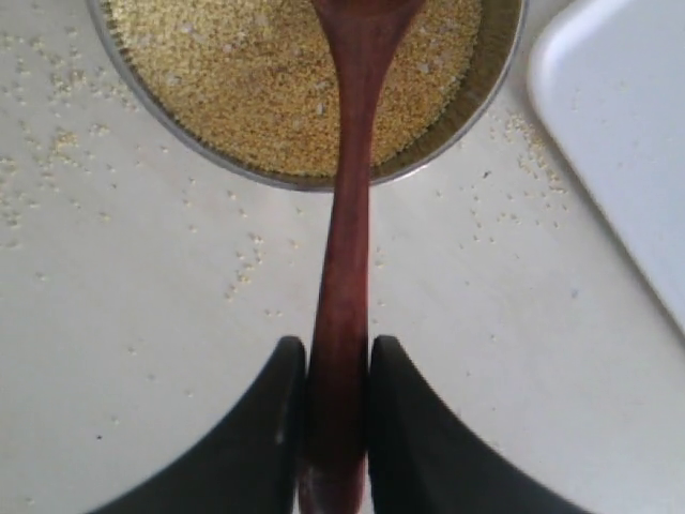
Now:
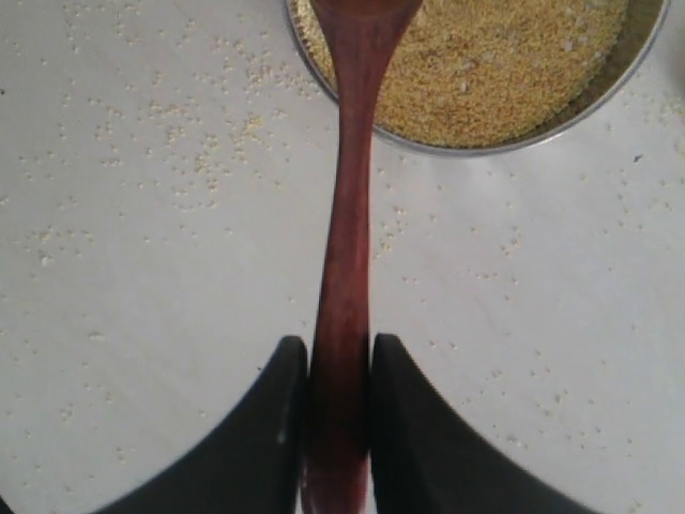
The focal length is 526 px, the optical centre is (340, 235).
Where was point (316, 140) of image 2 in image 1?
[150, 162]
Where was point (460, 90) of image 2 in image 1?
[316, 112]
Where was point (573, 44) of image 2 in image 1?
[428, 67]
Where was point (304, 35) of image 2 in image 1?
[123, 44]
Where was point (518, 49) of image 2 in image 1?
hidden
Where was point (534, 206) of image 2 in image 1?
[394, 225]
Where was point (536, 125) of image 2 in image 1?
[397, 152]
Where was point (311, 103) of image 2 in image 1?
[141, 116]
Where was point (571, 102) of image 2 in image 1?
[429, 127]
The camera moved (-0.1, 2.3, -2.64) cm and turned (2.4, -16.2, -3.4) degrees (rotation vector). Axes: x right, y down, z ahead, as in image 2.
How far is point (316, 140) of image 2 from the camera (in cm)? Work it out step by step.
In image 1: (150, 162)
Lens distortion: small
Without the rotation = (150, 162) rotated by (-2.4, 16.2, 3.4) degrees = (310, 182)
Parallax in y = 182 - 140 = 42 px
Pixels from centre = 182 - 235 = -53 px
Depth = (focal length × move down - pixels from centre × move ahead) / parallax = (526 × 2.3 - (-53) × (-2.64)) / 42 = (1209.8 - 139.92) / 42 = 1069.88 / 42 = 25.5 cm
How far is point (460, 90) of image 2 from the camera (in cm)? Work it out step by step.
In image 1: (316, 112)
Lens distortion: small
Without the rotation = (316, 112) rotated by (-2.4, 16.2, 3.4) degrees = (474, 135)
Parallax in y = 135 - 90 = 45 px
Pixels from centre = 135 - 235 = -100 px
Depth = (focal length × move down - pixels from centre × move ahead) / parallax = (526 × 2.3 - (-100) × (-2.64)) / 45 = (1209.8 - 264) / 45 = 945.8 / 45 = 21.0 cm
